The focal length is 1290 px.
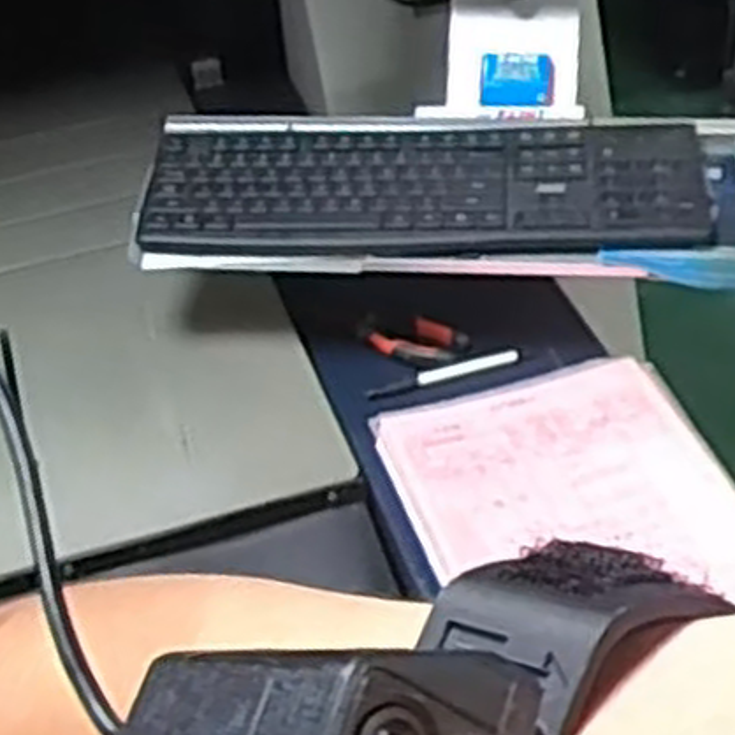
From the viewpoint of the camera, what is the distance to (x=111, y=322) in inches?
45.67

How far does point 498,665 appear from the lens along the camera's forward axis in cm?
14.2

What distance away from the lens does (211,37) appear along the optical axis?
1517mm

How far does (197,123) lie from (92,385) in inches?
10.03

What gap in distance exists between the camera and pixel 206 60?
1464mm

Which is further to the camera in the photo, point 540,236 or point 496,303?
point 496,303

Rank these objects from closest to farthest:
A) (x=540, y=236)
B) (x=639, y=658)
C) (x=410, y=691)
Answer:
(x=410, y=691)
(x=639, y=658)
(x=540, y=236)

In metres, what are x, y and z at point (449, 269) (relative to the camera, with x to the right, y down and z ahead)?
(0.064, -0.075, 1.020)

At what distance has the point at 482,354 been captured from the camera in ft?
3.501

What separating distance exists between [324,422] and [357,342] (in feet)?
0.336

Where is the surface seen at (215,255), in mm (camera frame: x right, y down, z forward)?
(-123, -90, 1054)

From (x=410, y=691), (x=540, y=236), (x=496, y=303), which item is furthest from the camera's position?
(x=496, y=303)

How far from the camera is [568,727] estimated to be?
0.160m

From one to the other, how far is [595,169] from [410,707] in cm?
95.8

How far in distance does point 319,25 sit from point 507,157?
0.322 metres

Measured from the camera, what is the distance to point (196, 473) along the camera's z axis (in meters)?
0.943

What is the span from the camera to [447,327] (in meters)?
1.091

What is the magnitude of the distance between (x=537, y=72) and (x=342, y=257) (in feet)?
0.804

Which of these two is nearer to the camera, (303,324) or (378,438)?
(378,438)

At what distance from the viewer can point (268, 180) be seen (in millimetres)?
1060

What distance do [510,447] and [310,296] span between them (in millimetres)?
243

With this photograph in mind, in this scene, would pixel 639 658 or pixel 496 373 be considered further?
pixel 496 373

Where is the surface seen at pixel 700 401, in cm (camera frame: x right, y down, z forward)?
(56.9, 6.0, 222.1)
